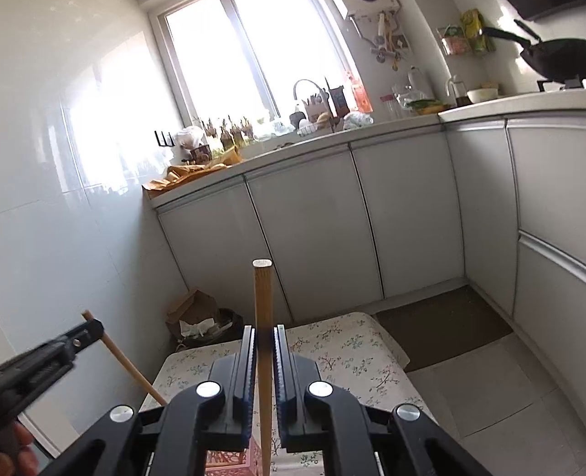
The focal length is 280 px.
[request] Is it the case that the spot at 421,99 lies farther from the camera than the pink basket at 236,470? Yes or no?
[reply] Yes.
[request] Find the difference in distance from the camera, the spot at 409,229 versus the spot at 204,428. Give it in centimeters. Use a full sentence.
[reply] The difference in camera distance, the spot at 409,229 minus the spot at 204,428, is 96.3 cm.
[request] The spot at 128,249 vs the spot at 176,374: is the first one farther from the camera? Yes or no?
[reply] Yes.
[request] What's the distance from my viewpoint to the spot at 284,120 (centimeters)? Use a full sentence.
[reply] From the viewpoint of this photo, the spot at 284,120 is 149.7 cm away.
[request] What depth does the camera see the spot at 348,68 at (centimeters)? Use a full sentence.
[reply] The spot at 348,68 is at a depth of 139.6 cm.
